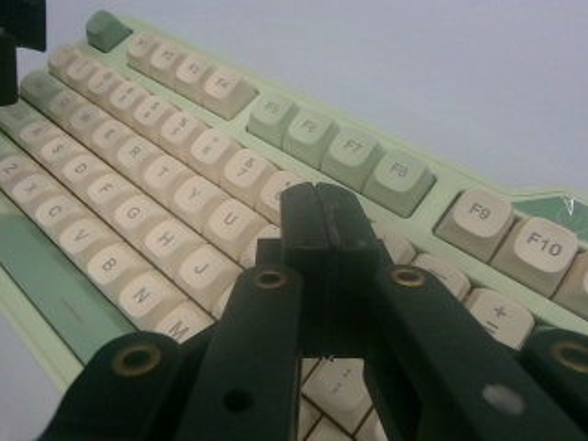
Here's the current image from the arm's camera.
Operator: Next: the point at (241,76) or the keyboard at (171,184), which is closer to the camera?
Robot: Going with the keyboard at (171,184).
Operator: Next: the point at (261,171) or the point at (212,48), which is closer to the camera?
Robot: Going with the point at (261,171).
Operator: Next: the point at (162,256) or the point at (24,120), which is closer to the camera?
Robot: Going with the point at (162,256).
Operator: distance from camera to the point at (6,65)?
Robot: I'd estimate 12.6 cm.
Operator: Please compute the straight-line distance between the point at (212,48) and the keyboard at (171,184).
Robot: They're about 13.6 cm apart.
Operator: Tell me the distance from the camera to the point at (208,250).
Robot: The depth is 13.5 cm.
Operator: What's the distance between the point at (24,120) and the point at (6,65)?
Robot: They're about 6.5 cm apart.
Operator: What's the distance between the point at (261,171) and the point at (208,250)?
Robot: It's about 3.4 cm.
